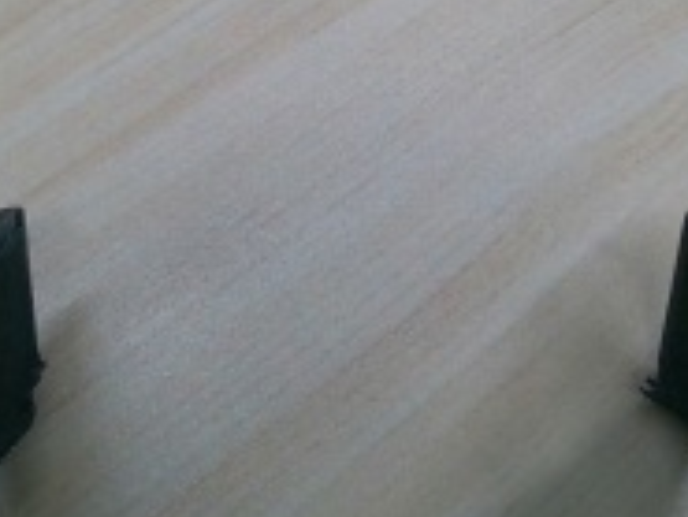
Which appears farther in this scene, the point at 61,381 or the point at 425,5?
the point at 425,5

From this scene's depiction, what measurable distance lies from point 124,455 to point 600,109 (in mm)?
91

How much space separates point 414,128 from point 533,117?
20mm

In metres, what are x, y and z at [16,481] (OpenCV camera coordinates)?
(-0.043, 0.029, 0.103)

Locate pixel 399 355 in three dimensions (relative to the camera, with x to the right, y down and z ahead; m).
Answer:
(0.008, 0.013, 0.114)

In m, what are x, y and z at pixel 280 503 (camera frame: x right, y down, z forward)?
(-0.008, 0.031, 0.105)

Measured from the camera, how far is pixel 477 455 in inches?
4.34

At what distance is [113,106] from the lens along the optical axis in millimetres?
126

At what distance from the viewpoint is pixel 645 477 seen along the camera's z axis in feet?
0.364

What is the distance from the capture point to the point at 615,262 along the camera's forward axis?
123 mm

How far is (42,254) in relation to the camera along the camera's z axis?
0.379 feet

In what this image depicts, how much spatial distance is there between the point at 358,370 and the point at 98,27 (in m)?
0.072

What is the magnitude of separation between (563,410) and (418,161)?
42mm

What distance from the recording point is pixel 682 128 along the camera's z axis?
0.133 meters

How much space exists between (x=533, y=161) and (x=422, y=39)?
1.12 inches

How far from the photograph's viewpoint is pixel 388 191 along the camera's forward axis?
12.4cm

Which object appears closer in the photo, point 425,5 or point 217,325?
point 217,325

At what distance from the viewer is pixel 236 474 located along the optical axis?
10.6 cm

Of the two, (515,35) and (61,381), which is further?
(515,35)

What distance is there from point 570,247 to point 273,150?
0.047 metres

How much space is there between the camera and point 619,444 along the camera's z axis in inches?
4.43
